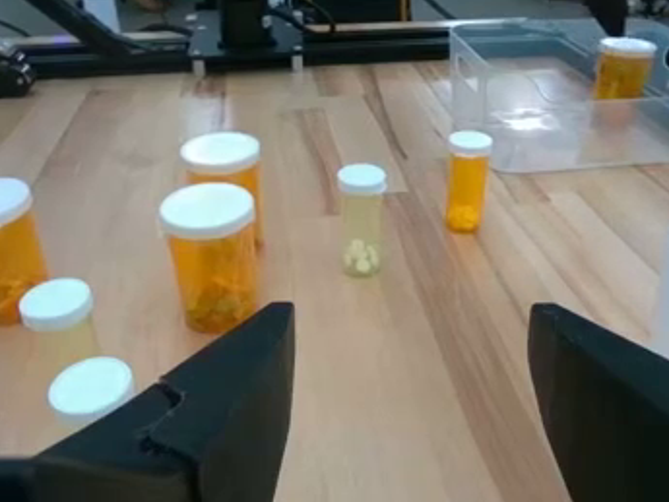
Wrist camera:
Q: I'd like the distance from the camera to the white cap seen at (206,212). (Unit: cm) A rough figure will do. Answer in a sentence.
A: The estimated depth of the white cap seen at (206,212) from the camera is 30 cm.
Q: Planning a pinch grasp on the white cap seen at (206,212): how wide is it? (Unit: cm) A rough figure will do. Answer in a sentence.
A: The white cap seen at (206,212) is roughly 5 cm across.
